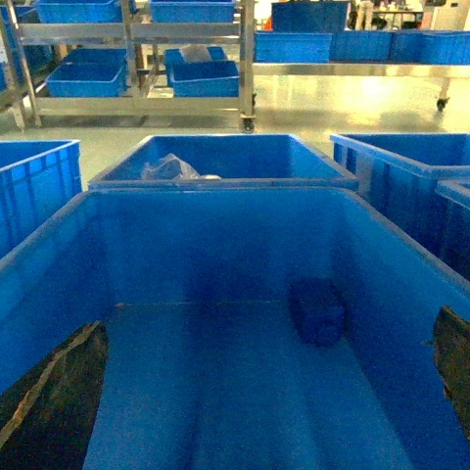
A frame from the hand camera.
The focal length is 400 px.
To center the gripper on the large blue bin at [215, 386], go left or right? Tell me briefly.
Left, I think.
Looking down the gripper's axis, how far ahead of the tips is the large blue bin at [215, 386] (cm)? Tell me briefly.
Roughly 19.2 cm ahead of the tips.
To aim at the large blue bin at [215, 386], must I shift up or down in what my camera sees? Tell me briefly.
Looks like down.
